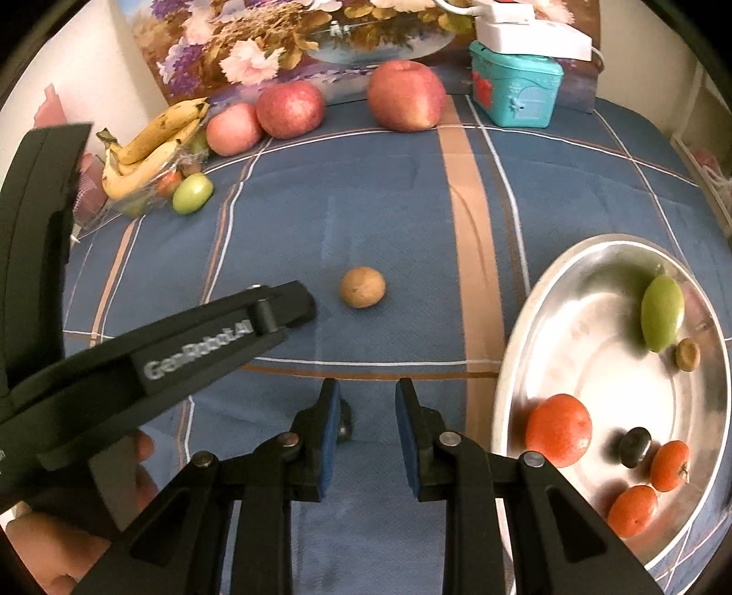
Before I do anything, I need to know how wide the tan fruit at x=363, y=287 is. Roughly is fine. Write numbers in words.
Three centimetres.
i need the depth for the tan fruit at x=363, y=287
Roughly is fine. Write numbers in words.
Sixteen centimetres.
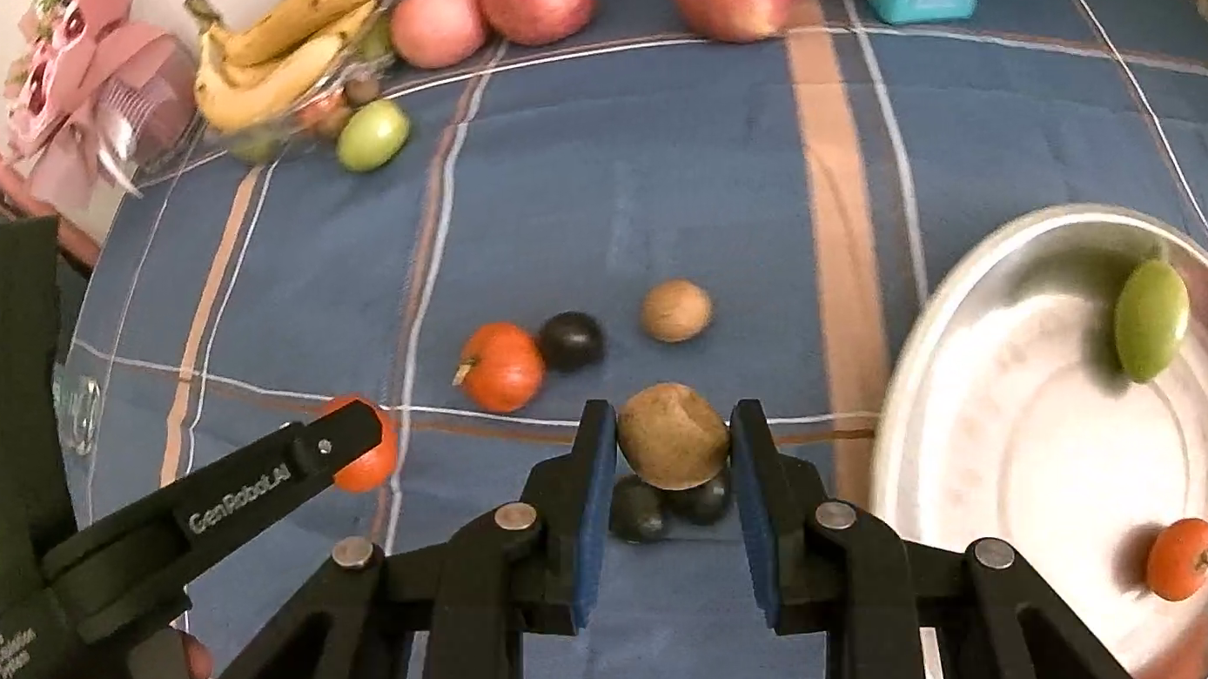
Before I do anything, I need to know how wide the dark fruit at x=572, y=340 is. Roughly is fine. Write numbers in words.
Three centimetres.
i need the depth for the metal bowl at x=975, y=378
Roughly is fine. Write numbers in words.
Nineteen centimetres.
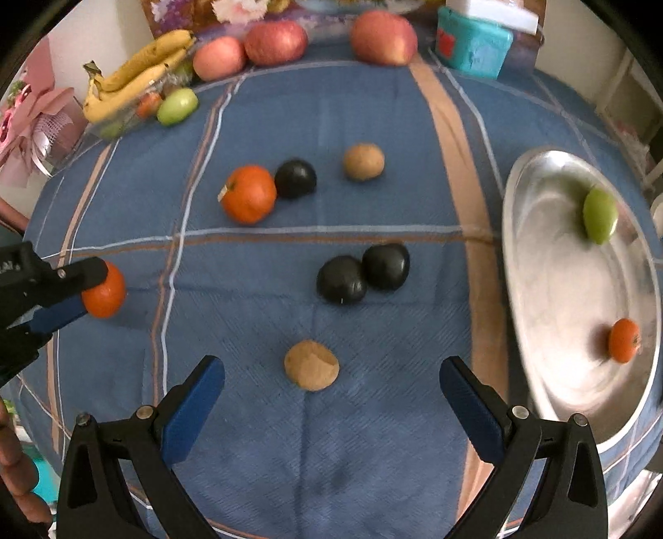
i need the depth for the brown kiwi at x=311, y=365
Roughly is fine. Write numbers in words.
Eleven centimetres.
